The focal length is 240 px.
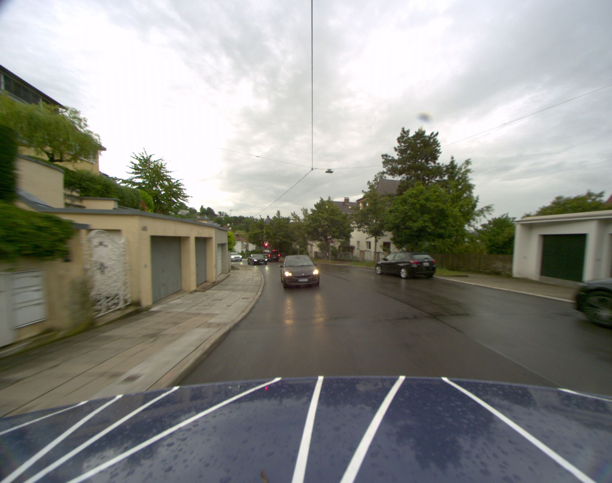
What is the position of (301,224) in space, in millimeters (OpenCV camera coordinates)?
(-480, -2511, 37403)

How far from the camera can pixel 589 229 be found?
9.29 m

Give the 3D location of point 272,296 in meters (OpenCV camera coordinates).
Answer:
(-1.31, 2.26, 9.78)

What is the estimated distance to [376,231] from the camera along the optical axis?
2050 centimetres

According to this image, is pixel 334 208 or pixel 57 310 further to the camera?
pixel 334 208

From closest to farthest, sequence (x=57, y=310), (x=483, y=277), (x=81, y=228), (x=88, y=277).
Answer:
(x=57, y=310)
(x=88, y=277)
(x=81, y=228)
(x=483, y=277)

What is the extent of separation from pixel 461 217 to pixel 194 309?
20.0 m

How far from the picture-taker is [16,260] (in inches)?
144

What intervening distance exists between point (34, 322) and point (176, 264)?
504cm

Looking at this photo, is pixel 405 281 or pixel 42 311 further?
pixel 405 281

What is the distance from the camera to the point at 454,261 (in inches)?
672

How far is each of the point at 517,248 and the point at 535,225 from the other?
1509 mm

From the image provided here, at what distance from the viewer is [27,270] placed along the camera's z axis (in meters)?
3.97

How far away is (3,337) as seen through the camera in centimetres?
362

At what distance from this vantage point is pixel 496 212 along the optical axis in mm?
17690

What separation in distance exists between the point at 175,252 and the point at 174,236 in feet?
3.60

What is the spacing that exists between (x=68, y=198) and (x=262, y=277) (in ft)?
33.5

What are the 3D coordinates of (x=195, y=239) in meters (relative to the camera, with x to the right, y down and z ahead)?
(-4.31, -0.07, 9.83)

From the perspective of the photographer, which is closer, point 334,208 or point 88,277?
point 88,277

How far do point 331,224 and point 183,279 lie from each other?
22.4 m

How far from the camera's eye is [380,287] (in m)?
10.6

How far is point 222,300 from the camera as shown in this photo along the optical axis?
8.79m

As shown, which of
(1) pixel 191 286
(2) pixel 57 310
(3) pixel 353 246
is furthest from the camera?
(3) pixel 353 246
